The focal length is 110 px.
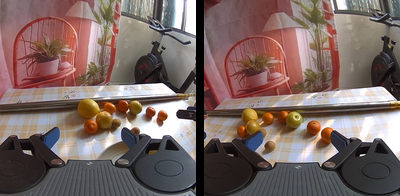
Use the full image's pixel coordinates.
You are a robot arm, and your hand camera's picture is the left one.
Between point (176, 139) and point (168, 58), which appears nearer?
point (176, 139)

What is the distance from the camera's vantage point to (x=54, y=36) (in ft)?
1.67

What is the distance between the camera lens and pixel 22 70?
0.47 metres

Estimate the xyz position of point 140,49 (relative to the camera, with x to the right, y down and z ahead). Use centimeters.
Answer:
(62.1, -69.6, 144.7)

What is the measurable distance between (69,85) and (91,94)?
382 millimetres

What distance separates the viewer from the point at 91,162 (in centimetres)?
5.9

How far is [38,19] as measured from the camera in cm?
38.8

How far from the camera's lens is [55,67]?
2.007ft

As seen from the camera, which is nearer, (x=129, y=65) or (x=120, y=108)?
(x=120, y=108)

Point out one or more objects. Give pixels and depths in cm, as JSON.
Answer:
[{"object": "white plate", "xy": [112, 152], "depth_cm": 22.9}]

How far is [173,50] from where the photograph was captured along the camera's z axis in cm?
110.8

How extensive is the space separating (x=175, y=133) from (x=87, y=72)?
0.75m

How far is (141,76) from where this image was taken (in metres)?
1.38

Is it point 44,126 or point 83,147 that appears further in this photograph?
point 44,126

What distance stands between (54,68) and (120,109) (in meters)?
0.46

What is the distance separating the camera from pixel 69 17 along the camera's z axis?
0.51 metres

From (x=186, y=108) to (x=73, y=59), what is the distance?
0.73m

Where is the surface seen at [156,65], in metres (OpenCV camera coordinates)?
(0.658, -0.367, 1.100)
